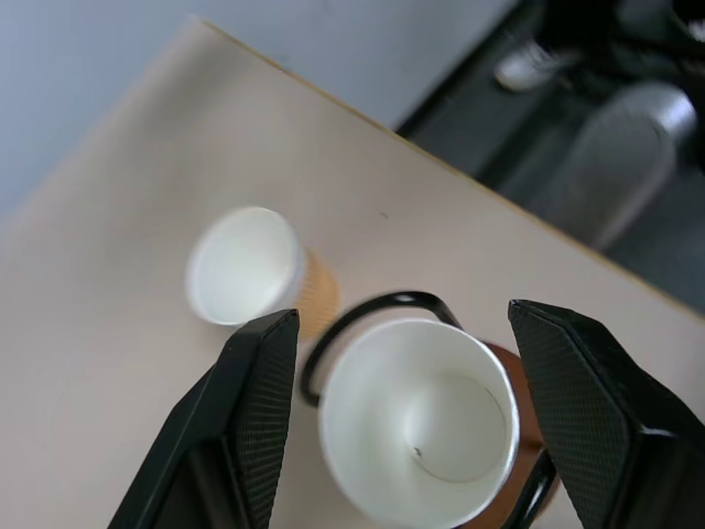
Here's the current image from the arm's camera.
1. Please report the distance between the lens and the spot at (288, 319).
That's 94 mm.
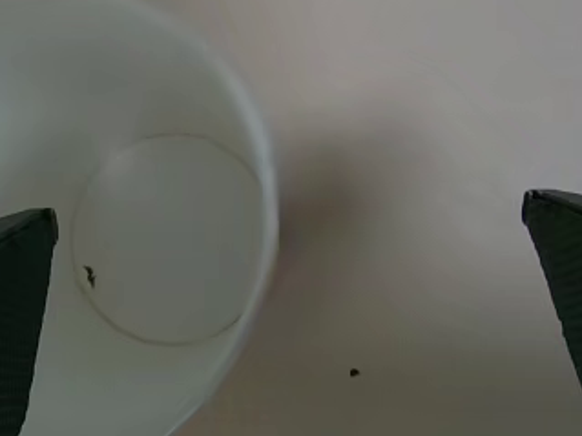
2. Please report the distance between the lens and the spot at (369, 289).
That's 178 mm.
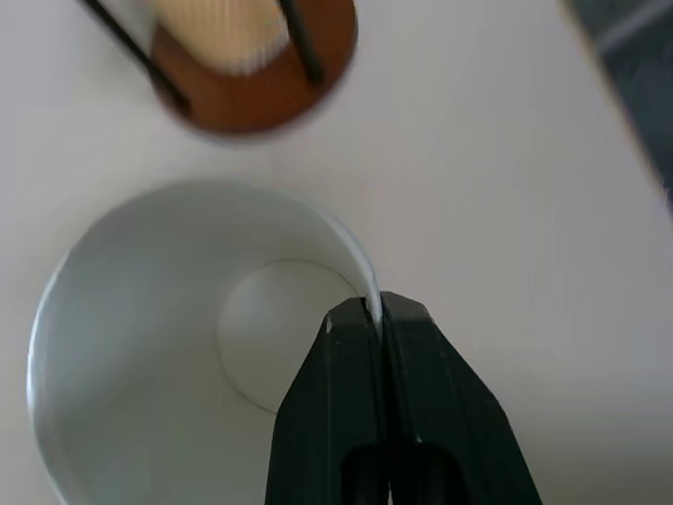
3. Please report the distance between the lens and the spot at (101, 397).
That's 106 mm.
